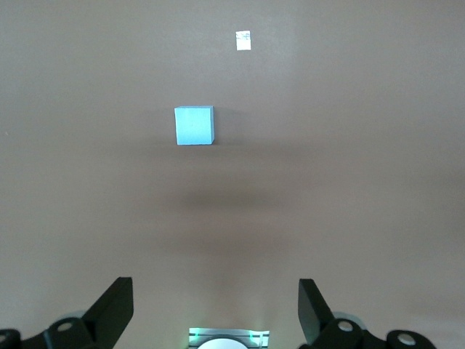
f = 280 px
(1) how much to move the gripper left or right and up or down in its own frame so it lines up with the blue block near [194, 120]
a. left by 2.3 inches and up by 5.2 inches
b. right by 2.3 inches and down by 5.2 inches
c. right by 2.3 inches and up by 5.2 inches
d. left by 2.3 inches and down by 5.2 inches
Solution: a
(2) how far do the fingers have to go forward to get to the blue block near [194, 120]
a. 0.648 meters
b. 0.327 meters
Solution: b
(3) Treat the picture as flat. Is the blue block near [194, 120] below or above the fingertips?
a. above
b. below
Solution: a
